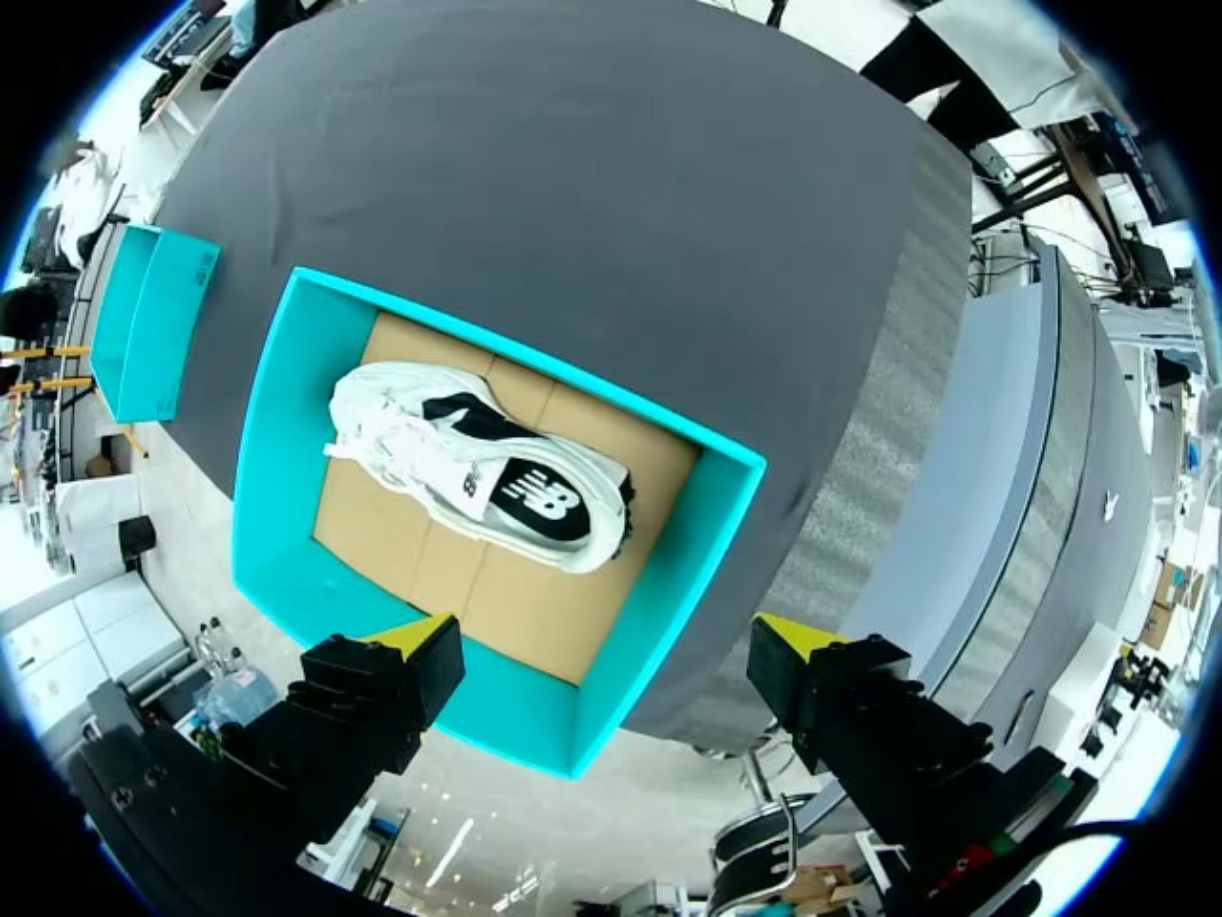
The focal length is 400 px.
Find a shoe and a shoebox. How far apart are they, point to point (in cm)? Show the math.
Shoe: at (426, 428), depth ≈ 26.7 cm
Shoebox: at (337, 554), depth ≈ 38.3 cm
Gap across the image ≈ 22.4 cm
Depth gap = 38.3 − 26.7 = 11.6 cm
Distance = √(gap across the image² + depth gap²) = √(22.4² + 11.6²) = 25.2 cm
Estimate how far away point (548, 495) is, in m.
0.320
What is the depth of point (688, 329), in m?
0.350
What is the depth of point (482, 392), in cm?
33.5
